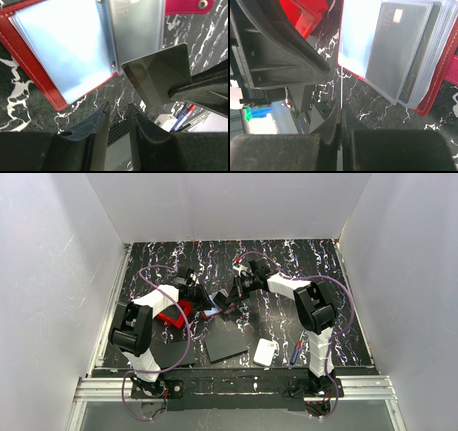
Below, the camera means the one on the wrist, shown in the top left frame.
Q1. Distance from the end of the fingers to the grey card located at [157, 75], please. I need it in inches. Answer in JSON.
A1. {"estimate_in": 1.9}

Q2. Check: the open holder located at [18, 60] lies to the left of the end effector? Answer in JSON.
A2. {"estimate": true}

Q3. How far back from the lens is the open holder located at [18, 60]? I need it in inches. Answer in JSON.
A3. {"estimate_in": 4.5}

